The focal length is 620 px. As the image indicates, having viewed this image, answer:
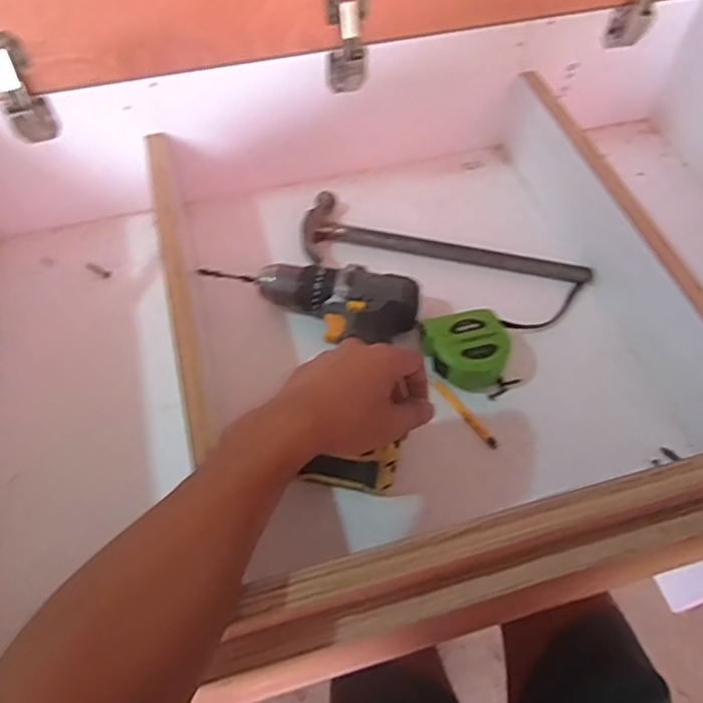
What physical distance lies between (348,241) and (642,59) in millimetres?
451

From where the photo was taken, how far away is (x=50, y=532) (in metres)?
0.566

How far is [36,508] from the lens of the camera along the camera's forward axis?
55.9 centimetres

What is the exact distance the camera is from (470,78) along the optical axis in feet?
2.312

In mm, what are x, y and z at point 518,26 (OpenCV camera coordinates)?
(179, -348, 661)

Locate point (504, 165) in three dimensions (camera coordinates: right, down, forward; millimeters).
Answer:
(191, -233, 771)

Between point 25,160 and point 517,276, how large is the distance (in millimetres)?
523

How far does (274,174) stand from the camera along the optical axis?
2.400 feet

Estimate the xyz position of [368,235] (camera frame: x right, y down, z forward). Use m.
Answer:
(0.018, -0.128, 0.679)

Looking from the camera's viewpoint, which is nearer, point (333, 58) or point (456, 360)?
point (456, 360)

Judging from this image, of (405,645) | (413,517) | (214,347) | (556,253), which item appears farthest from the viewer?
(556,253)

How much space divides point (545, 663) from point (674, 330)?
337 millimetres

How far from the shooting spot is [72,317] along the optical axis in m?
0.641

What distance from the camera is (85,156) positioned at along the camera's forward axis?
64.3 cm

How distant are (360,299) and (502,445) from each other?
0.189 metres

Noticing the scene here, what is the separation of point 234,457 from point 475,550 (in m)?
0.152

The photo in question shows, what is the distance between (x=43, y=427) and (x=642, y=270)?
2.044 feet

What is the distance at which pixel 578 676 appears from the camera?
21.78 inches

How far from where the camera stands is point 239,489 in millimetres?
341

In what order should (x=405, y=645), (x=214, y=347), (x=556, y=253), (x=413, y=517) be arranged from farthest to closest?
(x=556, y=253)
(x=214, y=347)
(x=413, y=517)
(x=405, y=645)

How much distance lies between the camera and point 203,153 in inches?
26.71

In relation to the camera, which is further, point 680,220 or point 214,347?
point 680,220

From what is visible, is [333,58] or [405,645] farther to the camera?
[333,58]
